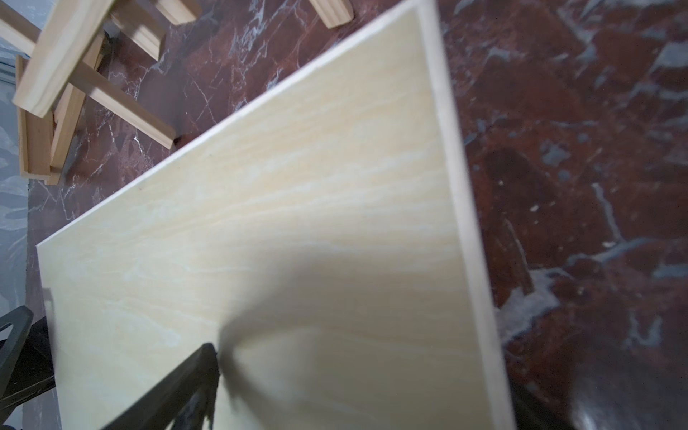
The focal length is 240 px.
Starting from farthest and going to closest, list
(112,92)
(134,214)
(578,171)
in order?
(112,92)
(134,214)
(578,171)

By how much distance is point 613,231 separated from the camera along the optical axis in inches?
3.28

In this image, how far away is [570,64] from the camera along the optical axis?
9.1cm

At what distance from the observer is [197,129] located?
21.1 centimetres

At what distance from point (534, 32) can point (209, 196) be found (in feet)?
0.466

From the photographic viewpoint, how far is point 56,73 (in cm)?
14.0

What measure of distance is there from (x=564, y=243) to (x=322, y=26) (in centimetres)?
16.2

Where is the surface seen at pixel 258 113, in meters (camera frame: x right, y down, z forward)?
(-0.026, -0.033, 0.081)

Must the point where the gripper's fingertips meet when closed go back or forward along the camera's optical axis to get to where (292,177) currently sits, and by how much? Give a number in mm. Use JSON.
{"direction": "back", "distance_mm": 20}

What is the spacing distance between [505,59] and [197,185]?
0.136 meters

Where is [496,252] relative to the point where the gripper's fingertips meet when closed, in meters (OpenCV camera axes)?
(0.066, -0.037, 0.005)

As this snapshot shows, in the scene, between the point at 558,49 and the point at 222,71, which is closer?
the point at 558,49

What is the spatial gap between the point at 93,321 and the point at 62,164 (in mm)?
344

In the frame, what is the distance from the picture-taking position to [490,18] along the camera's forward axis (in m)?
0.104

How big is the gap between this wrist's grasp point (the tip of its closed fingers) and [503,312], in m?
0.069

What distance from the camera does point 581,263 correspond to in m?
0.087

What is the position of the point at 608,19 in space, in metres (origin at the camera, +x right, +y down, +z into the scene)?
(0.097, -0.065, 0.086)

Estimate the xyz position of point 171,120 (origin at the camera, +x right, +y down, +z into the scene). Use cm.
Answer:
(-16.0, -8.7, 23.4)

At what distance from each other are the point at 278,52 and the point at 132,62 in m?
0.239

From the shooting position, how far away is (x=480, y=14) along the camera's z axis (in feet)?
0.348

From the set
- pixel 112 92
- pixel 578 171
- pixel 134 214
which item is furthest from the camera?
pixel 112 92

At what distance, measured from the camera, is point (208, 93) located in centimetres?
20.5

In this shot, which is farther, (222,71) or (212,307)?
(222,71)

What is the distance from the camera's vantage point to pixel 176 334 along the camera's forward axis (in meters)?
0.114

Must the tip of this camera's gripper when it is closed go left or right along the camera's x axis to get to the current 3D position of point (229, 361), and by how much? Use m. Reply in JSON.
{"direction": "left", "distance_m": 0.042}

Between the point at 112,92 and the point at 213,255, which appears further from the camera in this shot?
the point at 112,92

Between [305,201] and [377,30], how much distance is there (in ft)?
0.154
